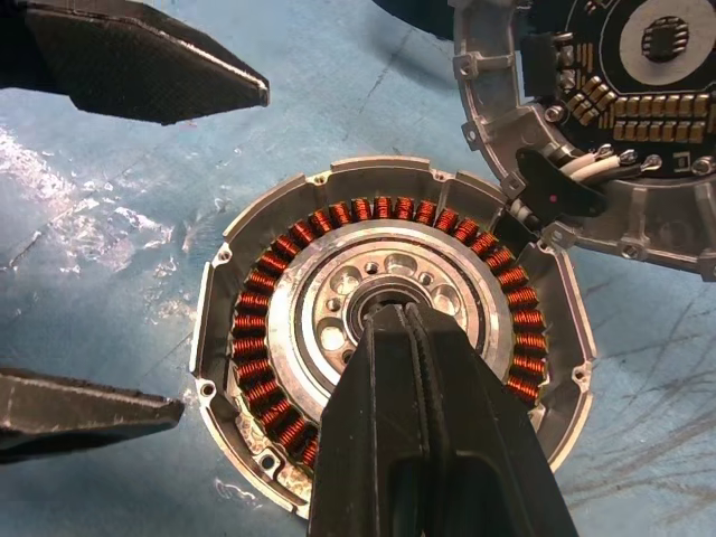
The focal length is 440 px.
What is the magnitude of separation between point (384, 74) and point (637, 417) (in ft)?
0.546

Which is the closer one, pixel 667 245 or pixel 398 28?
pixel 667 245

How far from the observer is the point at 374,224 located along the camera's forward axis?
0.418 feet

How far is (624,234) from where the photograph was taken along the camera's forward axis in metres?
0.101

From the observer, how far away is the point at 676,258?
93 mm

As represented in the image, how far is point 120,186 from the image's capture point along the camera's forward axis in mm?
175

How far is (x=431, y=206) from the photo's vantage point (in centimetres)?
13.1

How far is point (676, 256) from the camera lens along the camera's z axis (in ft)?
0.307

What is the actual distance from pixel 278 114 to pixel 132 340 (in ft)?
0.357

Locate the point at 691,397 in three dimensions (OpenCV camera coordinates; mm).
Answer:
(103, 38, 132)

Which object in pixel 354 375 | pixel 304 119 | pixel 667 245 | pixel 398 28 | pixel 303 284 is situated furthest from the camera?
pixel 398 28

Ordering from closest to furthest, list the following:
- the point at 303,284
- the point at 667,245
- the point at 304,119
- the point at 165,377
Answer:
the point at 667,245
the point at 303,284
the point at 165,377
the point at 304,119

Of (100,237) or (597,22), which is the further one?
(100,237)

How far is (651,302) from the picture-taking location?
0.145 metres

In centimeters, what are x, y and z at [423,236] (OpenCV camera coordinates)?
(2.0, -0.9, 12.5)

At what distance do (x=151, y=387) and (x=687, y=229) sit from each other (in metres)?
0.149

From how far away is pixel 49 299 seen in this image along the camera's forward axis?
0.153m

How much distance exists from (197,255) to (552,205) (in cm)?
11.8

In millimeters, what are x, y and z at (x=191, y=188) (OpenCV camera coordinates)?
(-63, -32, 174)

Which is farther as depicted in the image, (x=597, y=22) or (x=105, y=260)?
(x=105, y=260)

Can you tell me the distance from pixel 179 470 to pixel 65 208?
111 millimetres

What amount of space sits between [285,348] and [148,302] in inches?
2.73

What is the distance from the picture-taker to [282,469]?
10.0cm
